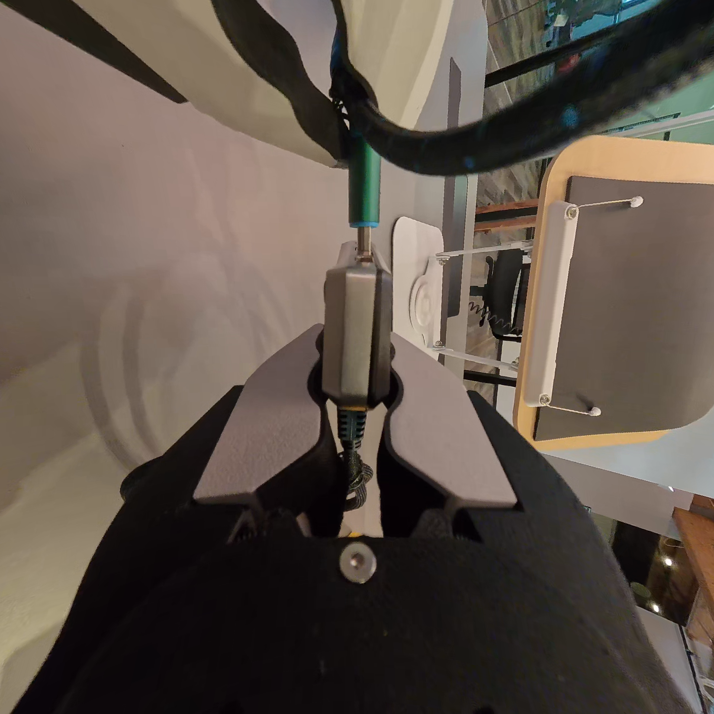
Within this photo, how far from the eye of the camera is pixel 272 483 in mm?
65

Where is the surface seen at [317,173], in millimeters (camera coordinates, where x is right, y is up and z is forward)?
(-34, 157, 255)

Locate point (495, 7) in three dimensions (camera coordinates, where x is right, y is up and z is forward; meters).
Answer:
(1.172, 2.967, 2.541)

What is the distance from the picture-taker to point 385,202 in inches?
13.63

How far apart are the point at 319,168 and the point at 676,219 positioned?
38.7 centimetres

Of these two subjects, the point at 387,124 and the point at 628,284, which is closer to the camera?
the point at 387,124

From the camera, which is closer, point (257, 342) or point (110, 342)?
point (110, 342)

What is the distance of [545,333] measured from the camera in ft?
1.027

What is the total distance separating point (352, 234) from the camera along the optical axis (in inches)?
11.97

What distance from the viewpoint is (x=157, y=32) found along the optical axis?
0.198 ft

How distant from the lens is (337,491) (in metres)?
0.103

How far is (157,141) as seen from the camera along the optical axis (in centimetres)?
16.1

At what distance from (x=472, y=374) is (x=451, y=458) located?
218.2 centimetres

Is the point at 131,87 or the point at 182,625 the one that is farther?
the point at 131,87

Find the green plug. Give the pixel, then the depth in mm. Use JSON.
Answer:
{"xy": [364, 185], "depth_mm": 97}

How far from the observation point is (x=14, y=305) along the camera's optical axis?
4.98 inches

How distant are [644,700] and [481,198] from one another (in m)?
3.492

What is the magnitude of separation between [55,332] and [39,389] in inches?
1.05
